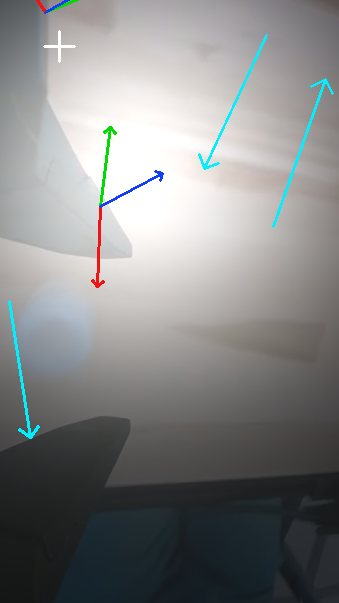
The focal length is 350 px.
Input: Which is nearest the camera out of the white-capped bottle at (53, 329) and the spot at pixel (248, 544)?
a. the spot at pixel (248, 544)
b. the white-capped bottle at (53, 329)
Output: b
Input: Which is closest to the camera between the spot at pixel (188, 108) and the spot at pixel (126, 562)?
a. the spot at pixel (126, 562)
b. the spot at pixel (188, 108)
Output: b
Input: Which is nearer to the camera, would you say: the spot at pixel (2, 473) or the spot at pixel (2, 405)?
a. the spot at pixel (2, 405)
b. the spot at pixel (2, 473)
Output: b
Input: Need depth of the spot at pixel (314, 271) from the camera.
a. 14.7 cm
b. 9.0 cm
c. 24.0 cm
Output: c
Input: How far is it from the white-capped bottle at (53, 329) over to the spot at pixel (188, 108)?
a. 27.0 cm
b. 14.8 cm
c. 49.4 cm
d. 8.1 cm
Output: b
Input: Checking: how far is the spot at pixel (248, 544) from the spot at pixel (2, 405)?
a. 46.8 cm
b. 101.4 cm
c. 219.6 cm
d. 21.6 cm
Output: a
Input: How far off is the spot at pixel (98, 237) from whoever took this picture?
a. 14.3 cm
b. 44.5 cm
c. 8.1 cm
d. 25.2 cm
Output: c
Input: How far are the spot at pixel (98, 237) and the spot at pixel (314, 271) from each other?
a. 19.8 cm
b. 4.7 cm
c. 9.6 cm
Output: a
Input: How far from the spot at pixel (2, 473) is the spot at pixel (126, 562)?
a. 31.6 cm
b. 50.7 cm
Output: b
